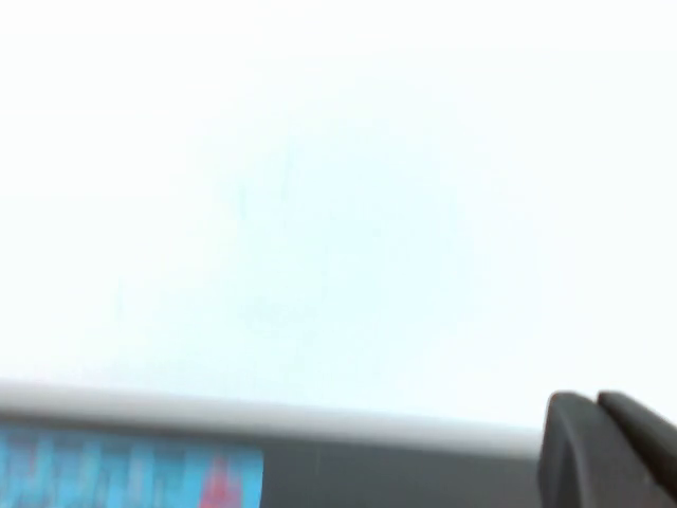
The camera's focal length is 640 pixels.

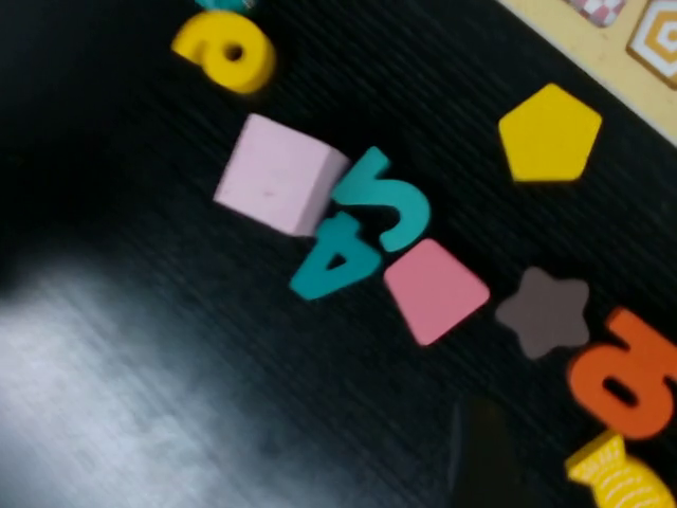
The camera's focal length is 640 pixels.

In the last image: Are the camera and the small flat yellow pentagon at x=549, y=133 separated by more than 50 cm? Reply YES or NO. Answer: NO
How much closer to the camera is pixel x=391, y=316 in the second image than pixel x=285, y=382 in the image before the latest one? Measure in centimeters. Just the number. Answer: 38.6
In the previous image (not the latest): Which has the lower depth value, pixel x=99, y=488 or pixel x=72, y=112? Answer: pixel x=99, y=488
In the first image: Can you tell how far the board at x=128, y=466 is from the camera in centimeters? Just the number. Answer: 54.4
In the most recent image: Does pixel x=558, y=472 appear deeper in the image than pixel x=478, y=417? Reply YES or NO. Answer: YES
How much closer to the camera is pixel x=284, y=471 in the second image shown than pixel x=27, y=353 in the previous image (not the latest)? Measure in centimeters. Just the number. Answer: 37.0
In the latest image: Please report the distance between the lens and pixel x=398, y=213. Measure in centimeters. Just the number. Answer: 25.1
